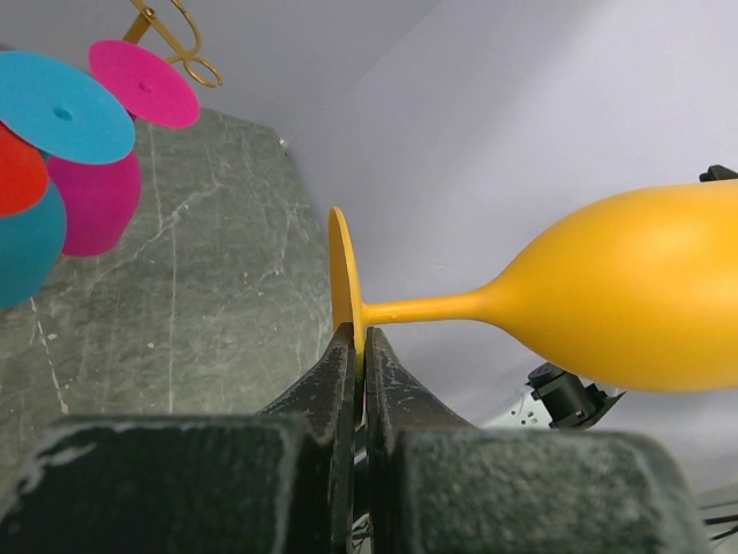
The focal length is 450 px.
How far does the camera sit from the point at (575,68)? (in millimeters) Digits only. 777
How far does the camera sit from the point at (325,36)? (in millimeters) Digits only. 874
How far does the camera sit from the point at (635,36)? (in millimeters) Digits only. 730
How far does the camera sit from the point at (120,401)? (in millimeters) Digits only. 523
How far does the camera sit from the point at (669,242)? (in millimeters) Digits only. 142
